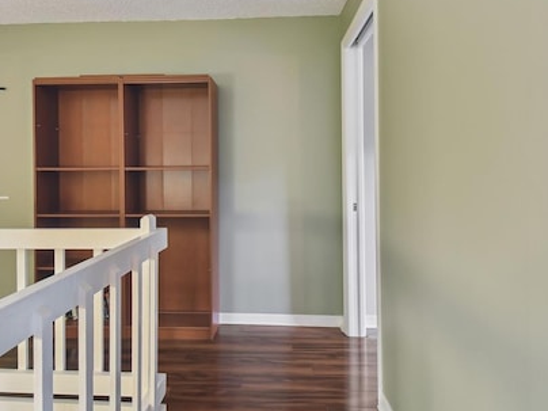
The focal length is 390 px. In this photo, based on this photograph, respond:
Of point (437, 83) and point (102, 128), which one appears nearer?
point (437, 83)

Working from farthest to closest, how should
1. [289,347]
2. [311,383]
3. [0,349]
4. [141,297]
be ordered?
[289,347], [311,383], [141,297], [0,349]

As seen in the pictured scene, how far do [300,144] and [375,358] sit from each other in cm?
156

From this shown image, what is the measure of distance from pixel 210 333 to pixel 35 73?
2.44 meters

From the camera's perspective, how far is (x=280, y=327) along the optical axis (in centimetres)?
304

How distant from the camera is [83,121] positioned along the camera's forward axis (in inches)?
117

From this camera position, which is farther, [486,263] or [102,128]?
[102,128]

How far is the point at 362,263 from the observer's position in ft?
9.35

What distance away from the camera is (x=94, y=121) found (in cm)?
298

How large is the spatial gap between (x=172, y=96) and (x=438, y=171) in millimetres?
2254

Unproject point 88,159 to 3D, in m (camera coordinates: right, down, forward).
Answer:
(-1.46, -0.37, 3.01)

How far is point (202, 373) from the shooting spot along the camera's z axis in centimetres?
234

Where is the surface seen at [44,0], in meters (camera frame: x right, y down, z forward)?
(-1.60, -1.43, 2.58)

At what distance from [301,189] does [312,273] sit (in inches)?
25.6

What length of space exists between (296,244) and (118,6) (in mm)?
2188

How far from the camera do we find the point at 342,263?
3001mm

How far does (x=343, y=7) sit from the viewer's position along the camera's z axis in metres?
2.75

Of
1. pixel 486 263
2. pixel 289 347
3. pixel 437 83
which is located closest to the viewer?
pixel 486 263

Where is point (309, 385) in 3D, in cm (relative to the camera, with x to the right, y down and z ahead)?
(19, 98, 222)

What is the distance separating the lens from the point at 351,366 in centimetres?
244

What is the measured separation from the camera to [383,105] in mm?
1860

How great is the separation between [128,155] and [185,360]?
146 cm

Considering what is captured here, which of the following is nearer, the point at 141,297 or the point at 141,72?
the point at 141,297
